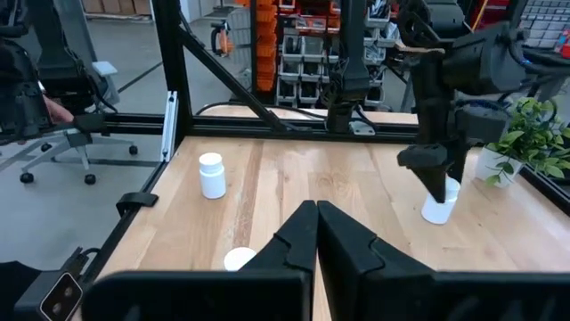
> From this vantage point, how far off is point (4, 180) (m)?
About 1.761 metres from the camera.
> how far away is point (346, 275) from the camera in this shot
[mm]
About 68 millimetres.
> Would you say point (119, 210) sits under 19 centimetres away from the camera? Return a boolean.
false
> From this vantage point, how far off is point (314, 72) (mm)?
Somewhere near 2098 millimetres.
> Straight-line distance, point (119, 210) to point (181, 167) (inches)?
Approximately 5.3 inches.
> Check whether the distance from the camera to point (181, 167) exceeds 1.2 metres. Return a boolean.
false
